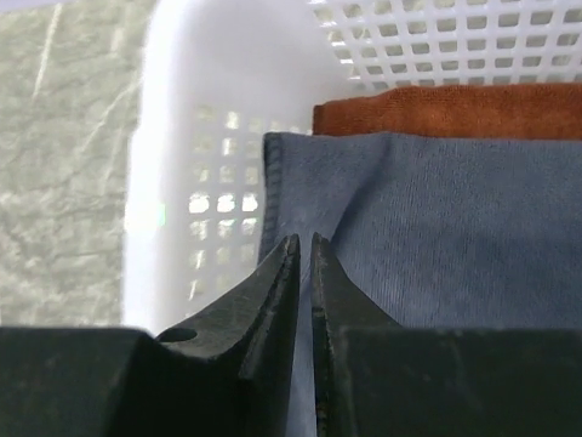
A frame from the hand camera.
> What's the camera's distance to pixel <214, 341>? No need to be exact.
74 mm
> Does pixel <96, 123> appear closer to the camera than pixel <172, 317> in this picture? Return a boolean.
False
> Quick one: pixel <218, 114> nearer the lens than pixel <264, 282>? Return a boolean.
False
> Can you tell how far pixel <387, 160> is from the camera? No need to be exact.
190 mm
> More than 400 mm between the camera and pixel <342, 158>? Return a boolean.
False
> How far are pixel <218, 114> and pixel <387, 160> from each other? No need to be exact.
69 mm
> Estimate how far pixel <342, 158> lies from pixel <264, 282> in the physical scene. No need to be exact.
90 mm
